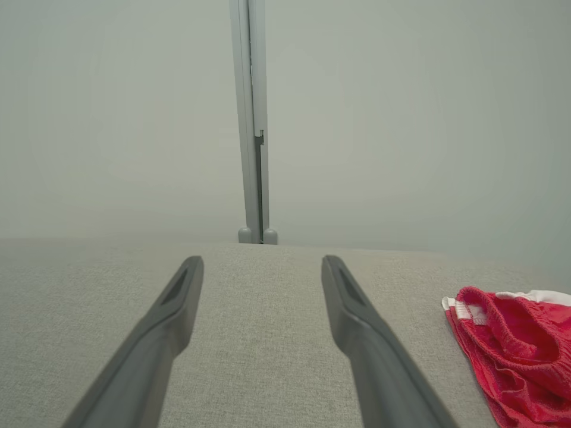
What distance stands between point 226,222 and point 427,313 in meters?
0.599

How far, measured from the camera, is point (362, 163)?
2.384ft

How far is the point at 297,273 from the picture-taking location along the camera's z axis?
40.5 centimetres

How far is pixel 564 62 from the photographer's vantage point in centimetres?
60.9

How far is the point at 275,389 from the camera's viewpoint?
239mm

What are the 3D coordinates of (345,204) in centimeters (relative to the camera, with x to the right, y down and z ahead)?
(15.0, -2.2, 77.2)

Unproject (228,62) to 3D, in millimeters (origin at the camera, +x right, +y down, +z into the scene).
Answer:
(-129, -334, 666)

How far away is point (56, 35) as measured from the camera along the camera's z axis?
660mm

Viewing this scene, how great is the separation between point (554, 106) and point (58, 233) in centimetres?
134.5

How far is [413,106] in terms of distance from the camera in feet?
2.193

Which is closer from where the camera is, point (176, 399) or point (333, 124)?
point (176, 399)

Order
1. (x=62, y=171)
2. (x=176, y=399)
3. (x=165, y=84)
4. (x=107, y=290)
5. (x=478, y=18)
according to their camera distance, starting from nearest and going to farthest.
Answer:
(x=176, y=399) → (x=107, y=290) → (x=478, y=18) → (x=165, y=84) → (x=62, y=171)

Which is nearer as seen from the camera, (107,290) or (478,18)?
(107,290)

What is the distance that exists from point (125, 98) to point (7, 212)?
61.8cm

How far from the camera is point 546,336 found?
244 millimetres

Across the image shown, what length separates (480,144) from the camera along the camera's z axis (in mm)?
686

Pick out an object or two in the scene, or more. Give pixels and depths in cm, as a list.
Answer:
- elastic waistband (548, 356): 23.1 cm

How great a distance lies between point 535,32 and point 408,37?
0.229m
